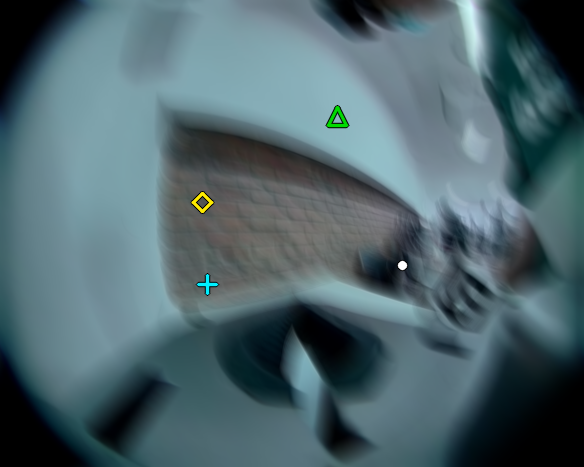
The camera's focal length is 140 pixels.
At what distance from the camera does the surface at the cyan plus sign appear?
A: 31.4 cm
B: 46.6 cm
B
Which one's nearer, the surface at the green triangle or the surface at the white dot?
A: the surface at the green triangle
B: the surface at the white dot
A
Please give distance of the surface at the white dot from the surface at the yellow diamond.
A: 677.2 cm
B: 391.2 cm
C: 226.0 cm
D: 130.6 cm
D
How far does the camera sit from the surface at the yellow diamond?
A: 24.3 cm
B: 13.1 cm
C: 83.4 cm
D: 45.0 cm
D
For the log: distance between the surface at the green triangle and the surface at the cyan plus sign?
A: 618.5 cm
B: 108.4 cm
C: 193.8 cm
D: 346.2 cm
B
